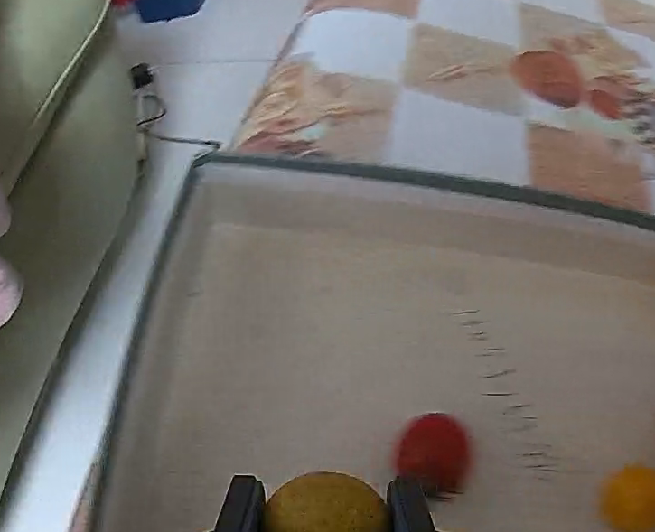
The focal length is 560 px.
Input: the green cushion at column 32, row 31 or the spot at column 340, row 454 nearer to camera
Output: the spot at column 340, row 454
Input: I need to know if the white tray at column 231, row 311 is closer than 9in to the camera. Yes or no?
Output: yes
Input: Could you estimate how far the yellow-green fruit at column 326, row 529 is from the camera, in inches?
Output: 3.8in
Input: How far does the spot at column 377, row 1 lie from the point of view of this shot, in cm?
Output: 30.8cm
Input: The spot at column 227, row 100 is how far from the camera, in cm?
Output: 115.4cm
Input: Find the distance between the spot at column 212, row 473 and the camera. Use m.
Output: 0.153m
